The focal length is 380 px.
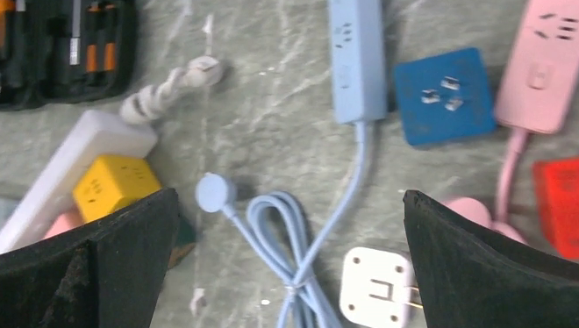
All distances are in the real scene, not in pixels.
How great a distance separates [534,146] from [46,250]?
1.033 feet

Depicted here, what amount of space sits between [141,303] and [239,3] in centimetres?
35.3

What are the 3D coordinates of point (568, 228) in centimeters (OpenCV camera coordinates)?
(17.0, 4.0, 22.6)

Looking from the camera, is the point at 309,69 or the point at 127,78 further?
the point at 127,78

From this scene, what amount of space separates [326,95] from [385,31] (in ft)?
0.26

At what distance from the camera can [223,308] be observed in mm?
400

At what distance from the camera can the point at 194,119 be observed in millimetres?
422

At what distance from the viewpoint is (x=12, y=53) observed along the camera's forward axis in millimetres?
532

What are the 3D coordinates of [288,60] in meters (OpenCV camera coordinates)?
(-0.001, -0.103, 0.375)

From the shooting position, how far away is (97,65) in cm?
45.3

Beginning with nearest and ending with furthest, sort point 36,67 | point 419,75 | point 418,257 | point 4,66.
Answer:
point 418,257, point 419,75, point 36,67, point 4,66

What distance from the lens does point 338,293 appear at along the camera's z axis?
0.35 m

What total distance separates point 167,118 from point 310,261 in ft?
0.77

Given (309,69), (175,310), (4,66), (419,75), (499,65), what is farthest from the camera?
(4,66)

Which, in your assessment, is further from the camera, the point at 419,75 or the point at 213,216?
the point at 213,216

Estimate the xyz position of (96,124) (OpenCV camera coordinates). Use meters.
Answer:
(-0.188, -0.039, 0.376)

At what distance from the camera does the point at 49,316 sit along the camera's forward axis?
0.08m

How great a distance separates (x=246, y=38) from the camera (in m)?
0.40

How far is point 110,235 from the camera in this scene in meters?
0.10

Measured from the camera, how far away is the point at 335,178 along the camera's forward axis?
352 millimetres

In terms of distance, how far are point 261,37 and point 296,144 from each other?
4.66 inches

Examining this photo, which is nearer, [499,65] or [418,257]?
[418,257]

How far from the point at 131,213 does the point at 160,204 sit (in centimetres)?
1.8
